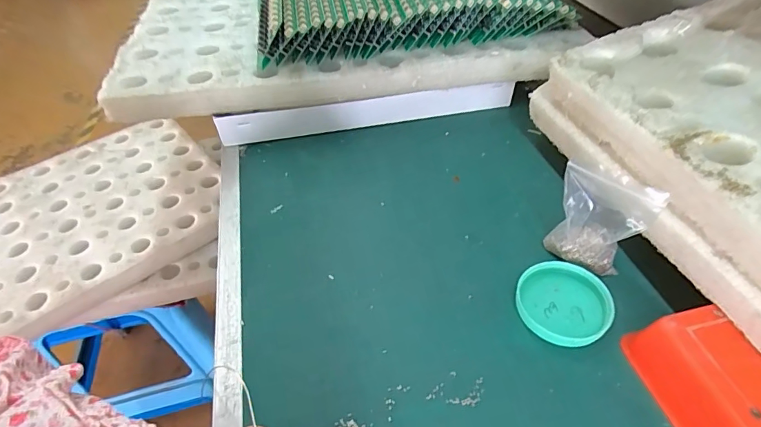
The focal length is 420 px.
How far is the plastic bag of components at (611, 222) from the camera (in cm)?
32.3
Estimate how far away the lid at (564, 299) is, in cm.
32.0
